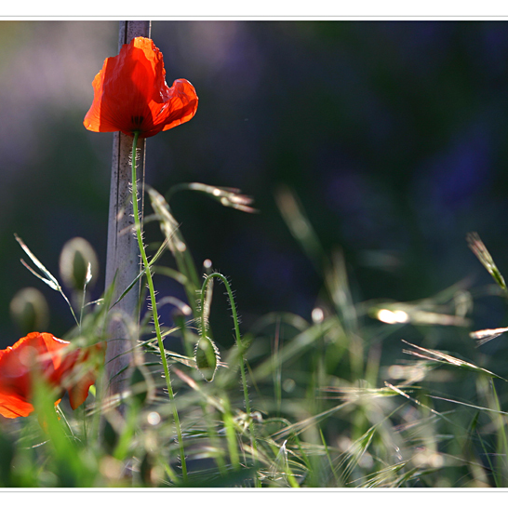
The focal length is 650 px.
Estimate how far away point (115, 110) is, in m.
0.39
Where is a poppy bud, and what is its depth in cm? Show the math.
Position in the image: (29, 310)
Edge pixels: (23, 287), (34, 329)
Apparent size = sqrt((34 - 23)^2 + (329 - 287)^2) = 43 px
Real size: about 2.7 cm
Depth = focal length * real size / apparent size = 650 * 2.7 / 43 = 40.8 cm
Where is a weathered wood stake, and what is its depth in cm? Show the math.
Position in the image: (122, 242)
Edge pixels: (116, 393), (130, 21)
Apparent size = sqrt((130 - 116)^2 + (393 - 21)^2) = 372 px
Real size: about 23.3 cm
Depth = focal length * real size / apparent size = 650 * 23.3 / 372 = 40.7 cm
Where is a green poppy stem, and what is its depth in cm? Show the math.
Position in the image: (153, 302)
Edge pixels: (134, 135), (184, 478)
Apparent size = sqrt((184 - 134)^2 + (478 - 135)^2) = 347 px
Real size: about 19.7 cm
Depth = focal length * real size / apparent size = 650 * 19.7 / 347 = 36.9 cm
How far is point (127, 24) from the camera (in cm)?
42.2
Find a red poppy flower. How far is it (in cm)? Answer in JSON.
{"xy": [21, 369], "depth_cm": 34.6}
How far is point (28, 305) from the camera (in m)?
0.40
